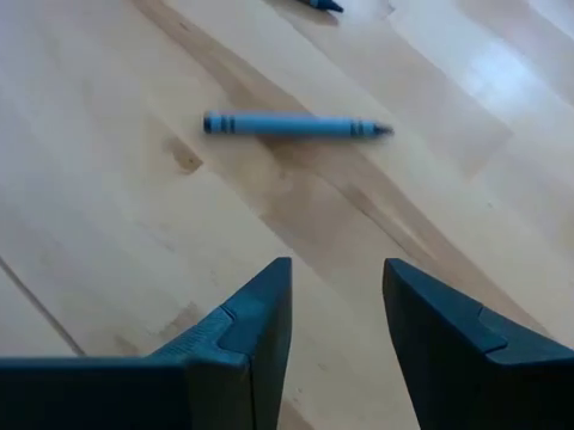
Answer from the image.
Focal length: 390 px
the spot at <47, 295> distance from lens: 6.3 in
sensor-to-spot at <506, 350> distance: 2.3 in
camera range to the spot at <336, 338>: 6.3 in
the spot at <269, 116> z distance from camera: 7.6 in
